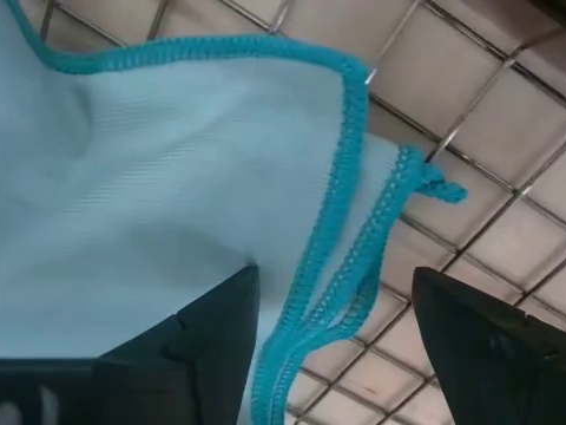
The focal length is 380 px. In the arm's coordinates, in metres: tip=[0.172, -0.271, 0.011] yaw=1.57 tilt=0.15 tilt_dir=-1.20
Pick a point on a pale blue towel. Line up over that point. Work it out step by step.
Pale blue towel: at (98, 177)
Spot straight below the gripper: (338, 268)
Error right in the image ~ -0.070 m
Error up in the image ~ 0.026 m
Image right, in the arm's axes = (cos(yaw), sin(yaw)) = (cos(1.57), sin(1.57)) = (0.001, 1.000)
Image up, in the arm's axes = (-sin(yaw), cos(yaw)) = (-1.000, 0.001)
Move = error right * image right + error up * image up = -0.070 * (0.001, 1.000) + 0.026 * (-1.000, 0.001) = (-0.026, -0.070) m
Target = tip + move = (0.172, -0.271) + (-0.026, -0.070) = (0.146, -0.341) m
Distance to move = sqrt((-0.026)**2 + (-0.070)**2) = 0.075 m
Already lined up (within 0.02 m)? 0.075 >= 0.02, so no
